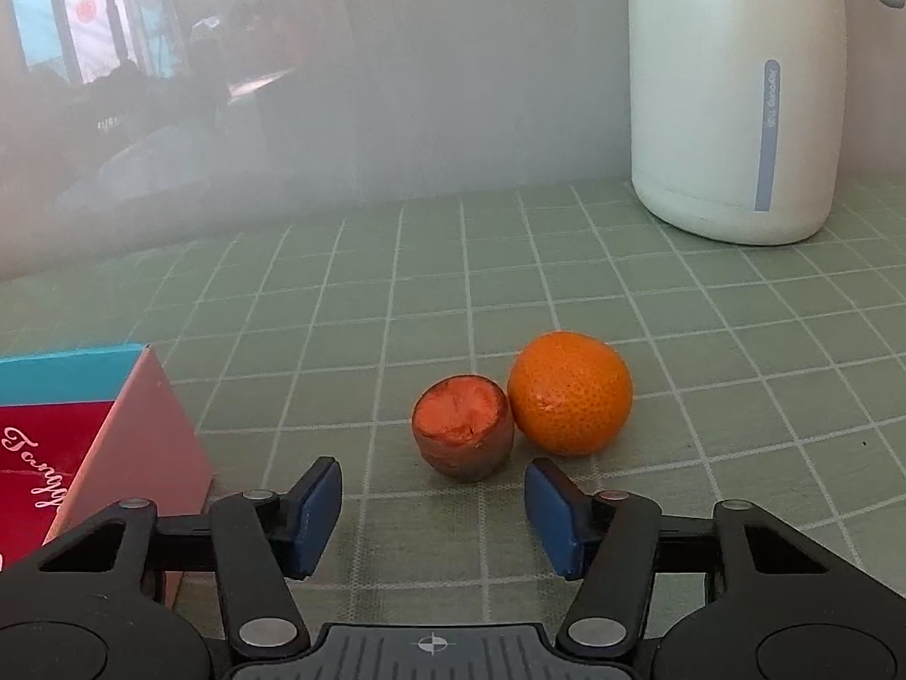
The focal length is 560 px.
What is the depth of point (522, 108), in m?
0.353
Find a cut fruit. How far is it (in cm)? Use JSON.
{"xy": [463, 427], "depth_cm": 16.0}
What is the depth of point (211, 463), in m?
0.193
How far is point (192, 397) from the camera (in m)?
0.227
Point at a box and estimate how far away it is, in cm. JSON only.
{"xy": [130, 440], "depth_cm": 13.6}
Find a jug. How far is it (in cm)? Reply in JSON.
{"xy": [736, 43], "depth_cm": 21.2}
